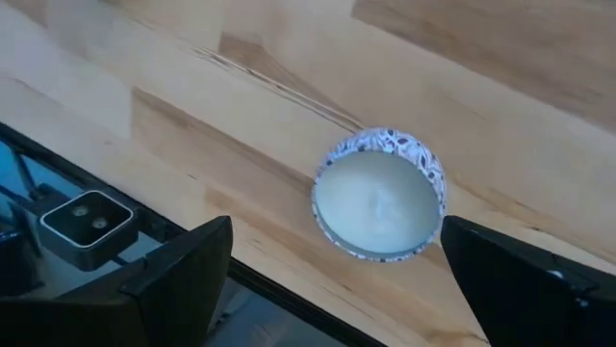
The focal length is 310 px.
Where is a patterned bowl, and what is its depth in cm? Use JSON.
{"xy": [378, 196], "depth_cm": 14.7}
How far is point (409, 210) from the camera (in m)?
0.14
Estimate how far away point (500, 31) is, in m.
0.13
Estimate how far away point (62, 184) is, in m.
0.25
